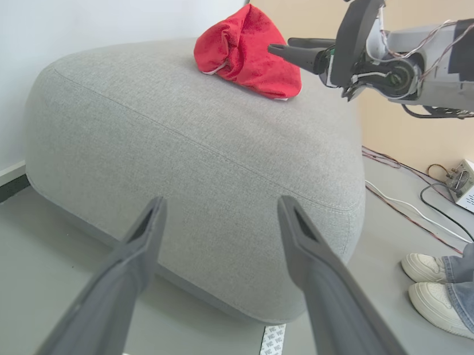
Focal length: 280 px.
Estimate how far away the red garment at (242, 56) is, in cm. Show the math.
True size: about 13.9 cm
Edge pixels: (221, 22), (269, 97)
Size in pixels = sqrt((269 - 221)^2 + (97 - 22)^2) = 89 px
Distance from the camera = focal length * true size / size in pixels = 280 * 13.9 / 89 = 43.7 cm
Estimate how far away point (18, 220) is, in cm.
54.4
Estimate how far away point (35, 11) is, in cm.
46.1
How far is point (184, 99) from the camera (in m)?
0.413
